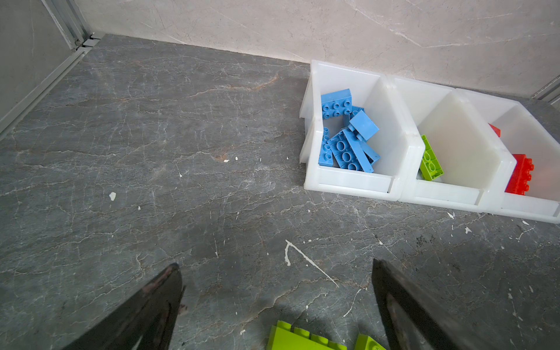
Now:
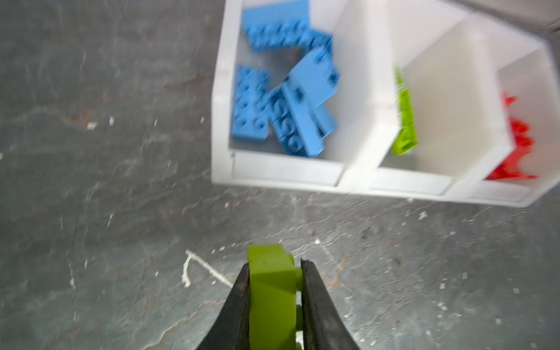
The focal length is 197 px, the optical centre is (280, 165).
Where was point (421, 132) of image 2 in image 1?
[444, 165]
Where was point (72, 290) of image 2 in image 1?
[216, 259]
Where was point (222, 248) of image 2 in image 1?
[310, 240]
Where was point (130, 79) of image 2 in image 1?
[245, 136]
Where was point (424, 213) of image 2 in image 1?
[468, 229]
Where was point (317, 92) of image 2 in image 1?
[366, 131]
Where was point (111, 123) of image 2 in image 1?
[236, 160]
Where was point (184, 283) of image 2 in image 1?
[286, 263]
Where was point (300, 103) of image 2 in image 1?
[355, 140]
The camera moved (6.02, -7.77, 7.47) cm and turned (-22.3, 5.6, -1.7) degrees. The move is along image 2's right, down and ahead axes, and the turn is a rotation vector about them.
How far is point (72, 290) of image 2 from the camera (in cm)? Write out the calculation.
Match in image 1: (216, 259)
Lens distortion: small, but non-square pixels can throw off triangulation
Depth by eye ~ 14.0 cm
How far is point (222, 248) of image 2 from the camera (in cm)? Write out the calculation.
Match in image 1: (310, 240)
Lens distortion: small, but non-square pixels can throw off triangulation
Depth by eye ~ 17.0 cm
